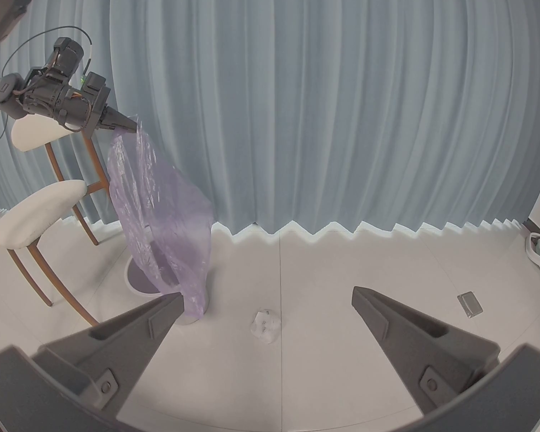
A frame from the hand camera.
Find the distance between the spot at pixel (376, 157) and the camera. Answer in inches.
24.9 in.
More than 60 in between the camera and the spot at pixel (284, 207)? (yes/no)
No.
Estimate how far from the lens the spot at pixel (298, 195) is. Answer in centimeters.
83.0 cm.
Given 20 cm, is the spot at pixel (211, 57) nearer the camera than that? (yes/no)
No.
